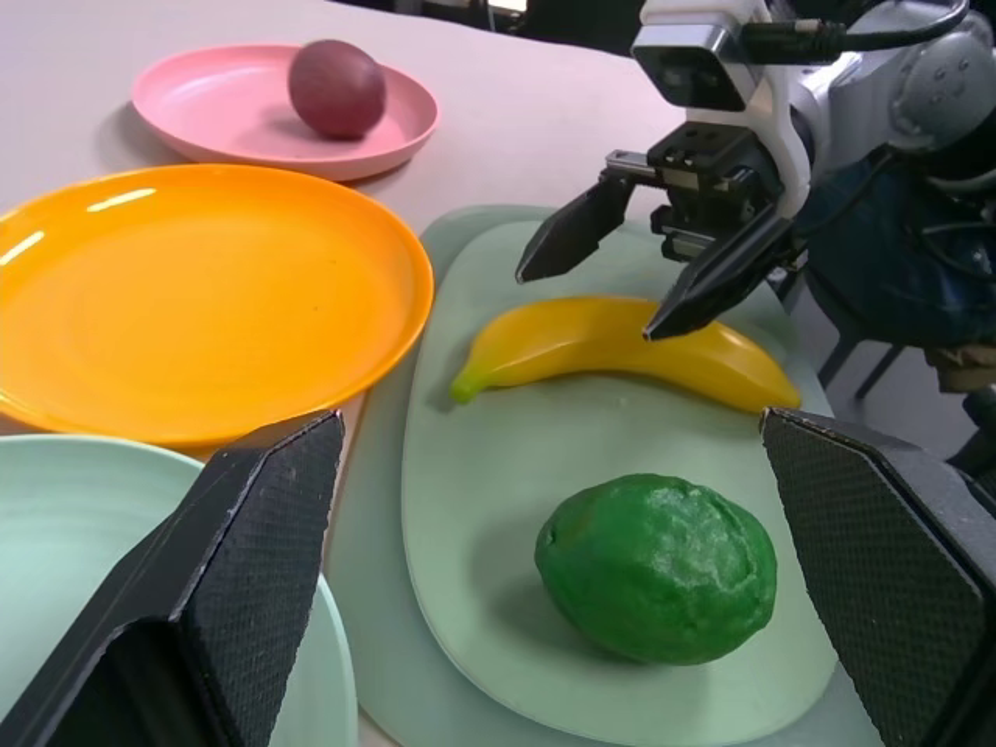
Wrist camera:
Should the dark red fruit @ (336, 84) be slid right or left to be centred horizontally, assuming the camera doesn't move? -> right
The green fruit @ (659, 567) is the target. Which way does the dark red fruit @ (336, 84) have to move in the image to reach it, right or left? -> right
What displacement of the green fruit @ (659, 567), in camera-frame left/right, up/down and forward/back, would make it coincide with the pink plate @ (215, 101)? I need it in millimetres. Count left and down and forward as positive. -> +240, -244, +259
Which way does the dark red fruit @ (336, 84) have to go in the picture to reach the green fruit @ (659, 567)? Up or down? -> down
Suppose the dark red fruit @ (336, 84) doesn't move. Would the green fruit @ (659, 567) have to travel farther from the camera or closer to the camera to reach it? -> farther
